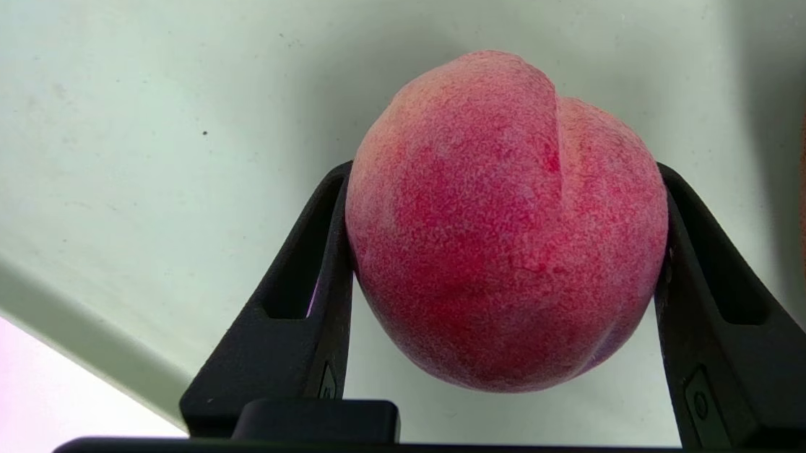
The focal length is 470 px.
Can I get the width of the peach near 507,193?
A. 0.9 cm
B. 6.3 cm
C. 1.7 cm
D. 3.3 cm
B.
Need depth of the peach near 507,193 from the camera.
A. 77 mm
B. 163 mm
A.
